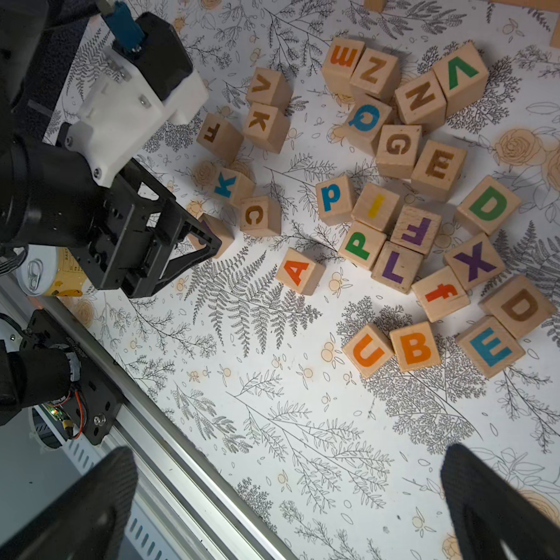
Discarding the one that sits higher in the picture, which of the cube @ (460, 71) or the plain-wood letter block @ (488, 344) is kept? the plain-wood letter block
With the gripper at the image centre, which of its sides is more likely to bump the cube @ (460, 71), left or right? right
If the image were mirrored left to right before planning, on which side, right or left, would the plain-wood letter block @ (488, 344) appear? left
